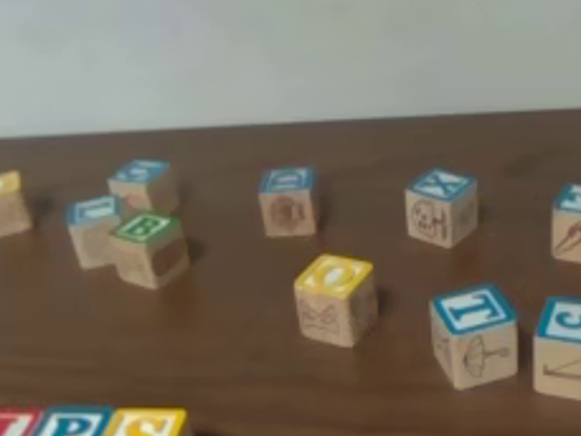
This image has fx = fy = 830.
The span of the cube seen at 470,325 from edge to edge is 36 mm.
